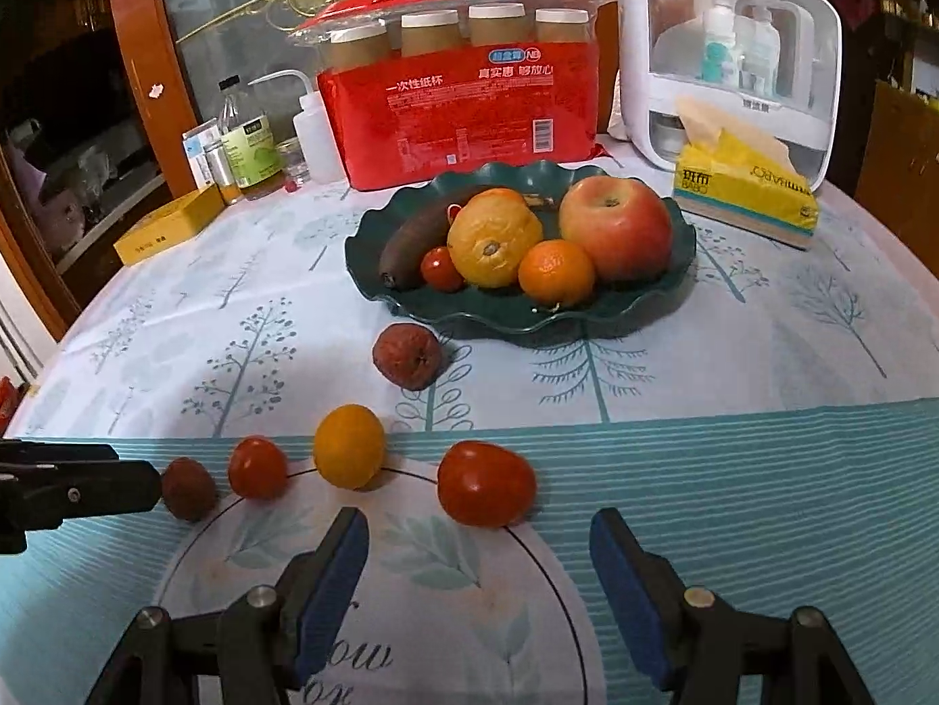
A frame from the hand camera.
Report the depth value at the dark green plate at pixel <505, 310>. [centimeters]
22.0 centimeters.
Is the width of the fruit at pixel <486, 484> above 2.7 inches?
No.
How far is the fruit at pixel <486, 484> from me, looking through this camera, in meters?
0.142 meters.
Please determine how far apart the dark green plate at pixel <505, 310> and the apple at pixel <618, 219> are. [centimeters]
8.1 centimeters.
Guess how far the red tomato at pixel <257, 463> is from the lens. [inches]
6.4 inches.
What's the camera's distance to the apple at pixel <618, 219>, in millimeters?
197 millimeters.
